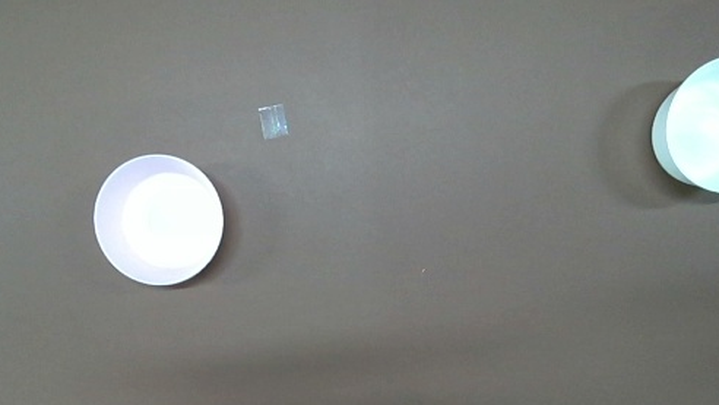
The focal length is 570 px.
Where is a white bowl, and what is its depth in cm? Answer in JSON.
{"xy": [710, 123], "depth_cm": 52.0}
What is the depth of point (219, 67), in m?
0.53
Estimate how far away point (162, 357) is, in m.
0.57
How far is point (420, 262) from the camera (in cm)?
55.1
